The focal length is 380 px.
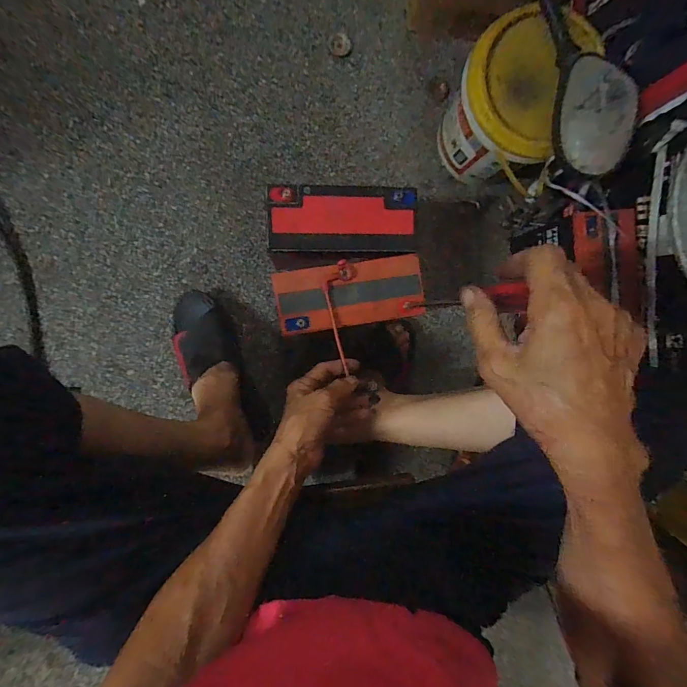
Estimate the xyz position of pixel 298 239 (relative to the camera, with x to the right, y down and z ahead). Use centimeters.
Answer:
(-5.3, -12.2, 44.1)

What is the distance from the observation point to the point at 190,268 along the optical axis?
58.0 cm

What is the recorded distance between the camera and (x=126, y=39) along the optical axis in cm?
55.3

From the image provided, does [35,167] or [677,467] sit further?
[35,167]

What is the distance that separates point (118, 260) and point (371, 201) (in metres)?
0.392

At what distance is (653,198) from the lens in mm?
478

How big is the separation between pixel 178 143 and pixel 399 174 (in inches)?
13.43

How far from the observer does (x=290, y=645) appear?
0.263 meters

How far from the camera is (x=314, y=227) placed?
43.9 centimetres

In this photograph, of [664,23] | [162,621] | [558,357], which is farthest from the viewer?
[664,23]

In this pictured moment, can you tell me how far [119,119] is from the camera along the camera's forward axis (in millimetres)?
550

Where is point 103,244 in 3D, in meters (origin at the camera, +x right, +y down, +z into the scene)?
(-0.357, -0.147, 0.563)

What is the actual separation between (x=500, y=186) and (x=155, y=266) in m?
0.563

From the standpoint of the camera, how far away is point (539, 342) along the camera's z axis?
8.33 inches

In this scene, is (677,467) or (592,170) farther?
(677,467)

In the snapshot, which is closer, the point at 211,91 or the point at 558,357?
the point at 558,357

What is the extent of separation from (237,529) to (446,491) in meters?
0.237

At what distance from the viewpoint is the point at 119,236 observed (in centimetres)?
56.3

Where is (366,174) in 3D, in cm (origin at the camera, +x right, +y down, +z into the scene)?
(3.6, -27.0, 60.5)

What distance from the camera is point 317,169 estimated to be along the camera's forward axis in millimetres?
595

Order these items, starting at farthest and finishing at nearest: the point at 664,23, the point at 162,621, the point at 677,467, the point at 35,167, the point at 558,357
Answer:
the point at 35,167
the point at 677,467
the point at 664,23
the point at 162,621
the point at 558,357

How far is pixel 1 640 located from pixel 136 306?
0.587 meters

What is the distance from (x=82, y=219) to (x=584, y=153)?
0.675 metres
